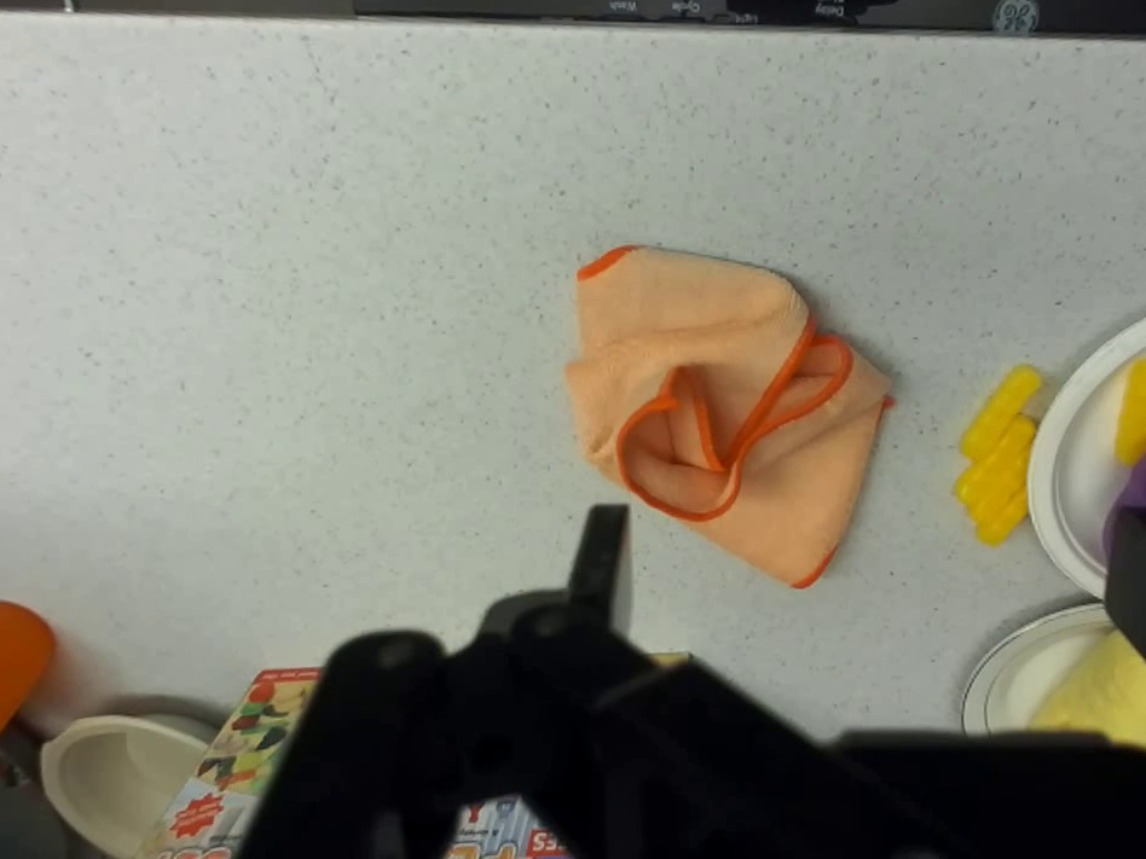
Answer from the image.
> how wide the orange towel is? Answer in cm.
16.6 cm
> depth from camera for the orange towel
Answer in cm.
41.4 cm
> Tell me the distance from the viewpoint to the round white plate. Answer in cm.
44.4 cm
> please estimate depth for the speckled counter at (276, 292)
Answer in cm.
44.2 cm
